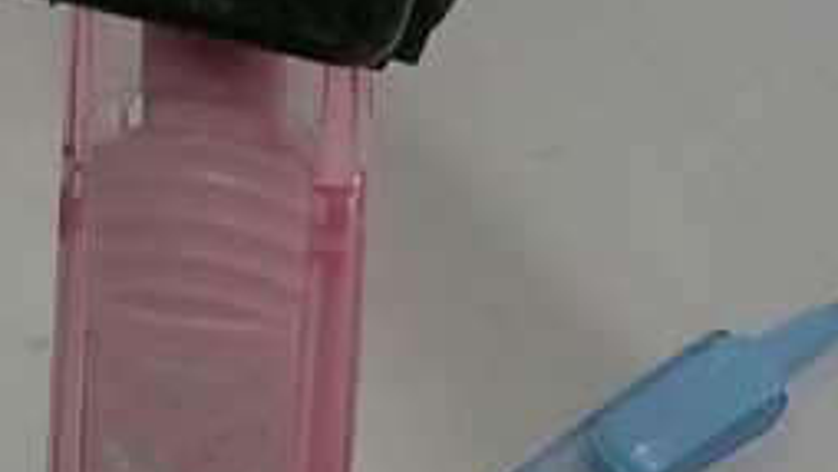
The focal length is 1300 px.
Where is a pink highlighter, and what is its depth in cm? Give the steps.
Position in the image: (212, 153)
Endpoints: (58, 335), (358, 348)
Size in the image = √((358 − 58)² + (348 − 335)²) = 300 px
Real size ≈ 2.8 cm
Depth = focal length × real size ÷ size in the image = 1300 × 2.8 ÷ 300 = 12.1 cm
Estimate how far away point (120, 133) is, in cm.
11.6
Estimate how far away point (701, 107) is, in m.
0.36
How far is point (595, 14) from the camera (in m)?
0.38
